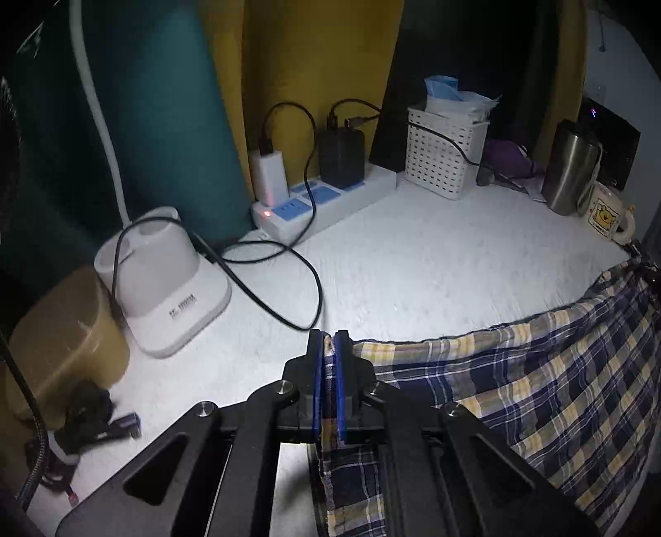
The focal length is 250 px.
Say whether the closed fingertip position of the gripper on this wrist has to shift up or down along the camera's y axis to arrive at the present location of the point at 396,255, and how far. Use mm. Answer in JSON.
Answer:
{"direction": "up", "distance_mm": 52}

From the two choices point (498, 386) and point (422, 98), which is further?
point (422, 98)

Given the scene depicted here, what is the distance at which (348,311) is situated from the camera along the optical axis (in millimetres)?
200

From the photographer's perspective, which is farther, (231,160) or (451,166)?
(451,166)

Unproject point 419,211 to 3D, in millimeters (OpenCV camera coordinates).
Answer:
(114, -78, 298)

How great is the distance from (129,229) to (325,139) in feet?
0.71

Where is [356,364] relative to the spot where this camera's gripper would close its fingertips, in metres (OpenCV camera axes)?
(0.011, 0.001, -0.037)

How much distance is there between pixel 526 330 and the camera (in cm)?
15.1

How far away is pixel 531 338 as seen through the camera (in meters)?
0.15

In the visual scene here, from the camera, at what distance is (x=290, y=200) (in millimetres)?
269

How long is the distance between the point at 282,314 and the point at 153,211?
14.6 centimetres

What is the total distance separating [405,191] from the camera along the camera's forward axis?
33.4 centimetres

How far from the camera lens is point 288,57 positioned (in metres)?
0.18

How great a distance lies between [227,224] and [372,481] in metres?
0.25

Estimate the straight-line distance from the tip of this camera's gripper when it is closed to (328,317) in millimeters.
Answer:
66

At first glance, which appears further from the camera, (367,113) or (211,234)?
(367,113)

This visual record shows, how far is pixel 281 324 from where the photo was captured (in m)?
0.19

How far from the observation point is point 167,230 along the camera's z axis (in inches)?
6.79

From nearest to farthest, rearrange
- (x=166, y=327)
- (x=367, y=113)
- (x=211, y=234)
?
(x=166, y=327) < (x=211, y=234) < (x=367, y=113)

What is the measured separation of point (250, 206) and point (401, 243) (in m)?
0.17

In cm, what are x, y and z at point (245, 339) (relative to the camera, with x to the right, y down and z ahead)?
(-6.3, 5.1, 18.3)

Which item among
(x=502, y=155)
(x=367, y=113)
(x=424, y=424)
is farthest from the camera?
(x=502, y=155)

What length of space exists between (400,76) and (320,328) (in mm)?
314

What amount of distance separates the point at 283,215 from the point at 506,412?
25.7cm

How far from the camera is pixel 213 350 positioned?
175 millimetres

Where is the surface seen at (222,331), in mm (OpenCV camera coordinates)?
(-85, 46, 188)

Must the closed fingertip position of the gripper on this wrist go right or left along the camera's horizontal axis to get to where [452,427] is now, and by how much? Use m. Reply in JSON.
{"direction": "right", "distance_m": 0.036}
